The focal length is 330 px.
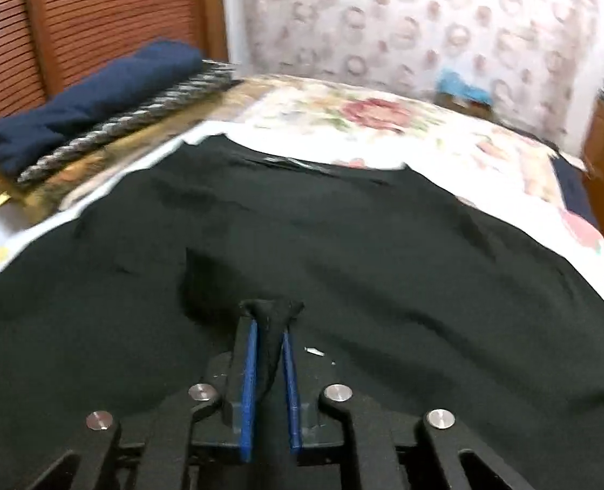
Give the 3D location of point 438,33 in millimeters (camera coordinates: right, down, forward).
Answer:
(792, -1165, 1530)

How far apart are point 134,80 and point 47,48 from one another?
628mm

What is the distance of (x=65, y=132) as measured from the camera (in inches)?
10.94

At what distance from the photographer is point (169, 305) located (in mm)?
194

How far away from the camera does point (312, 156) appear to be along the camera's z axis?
1.161ft

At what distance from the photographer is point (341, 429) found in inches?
2.65

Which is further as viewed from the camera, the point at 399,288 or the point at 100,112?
the point at 100,112

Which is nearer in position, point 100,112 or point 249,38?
point 100,112

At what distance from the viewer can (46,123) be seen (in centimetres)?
25.7

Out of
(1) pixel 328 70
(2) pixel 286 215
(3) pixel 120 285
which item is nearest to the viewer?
(3) pixel 120 285

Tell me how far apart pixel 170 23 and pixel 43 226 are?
42.56 inches

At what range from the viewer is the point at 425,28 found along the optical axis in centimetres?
154.1

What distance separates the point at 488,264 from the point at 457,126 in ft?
3.542

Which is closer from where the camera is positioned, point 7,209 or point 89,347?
point 89,347

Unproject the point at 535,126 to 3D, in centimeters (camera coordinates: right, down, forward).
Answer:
(136.8, -67.3, 154.8)

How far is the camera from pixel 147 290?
19.9 centimetres

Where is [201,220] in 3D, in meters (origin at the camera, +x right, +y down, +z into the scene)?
(-0.069, -0.017, 0.230)

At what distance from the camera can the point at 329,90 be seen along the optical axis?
127.6cm

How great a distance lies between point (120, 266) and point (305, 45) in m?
2.099

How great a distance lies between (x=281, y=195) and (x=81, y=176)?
223 millimetres

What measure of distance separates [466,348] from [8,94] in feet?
3.310

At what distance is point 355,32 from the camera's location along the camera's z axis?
1710mm

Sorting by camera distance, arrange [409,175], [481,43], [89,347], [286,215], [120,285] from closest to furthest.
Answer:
[89,347] < [120,285] < [286,215] < [409,175] < [481,43]
